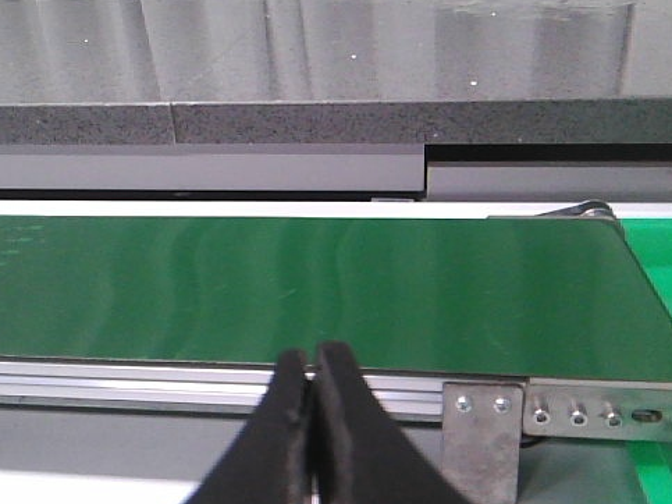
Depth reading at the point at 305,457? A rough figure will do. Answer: 0.08 meters
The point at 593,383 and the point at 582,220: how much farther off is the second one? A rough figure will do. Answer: 0.13 meters
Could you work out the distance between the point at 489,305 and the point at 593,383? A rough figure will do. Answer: 0.07 meters
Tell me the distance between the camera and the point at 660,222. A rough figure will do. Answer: 0.50 meters
